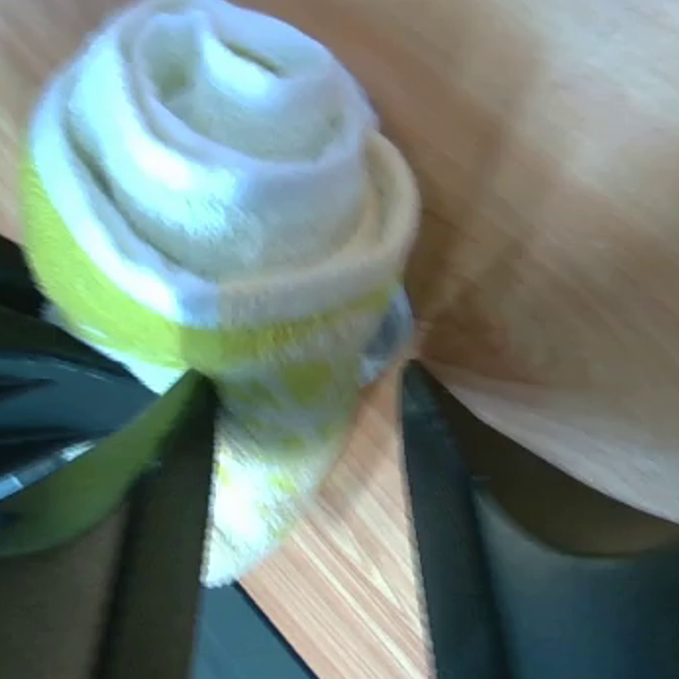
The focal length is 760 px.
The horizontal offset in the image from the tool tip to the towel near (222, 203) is 1.2 cm left.
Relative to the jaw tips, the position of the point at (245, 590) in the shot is lower.
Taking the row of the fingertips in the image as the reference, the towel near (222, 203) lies above it.
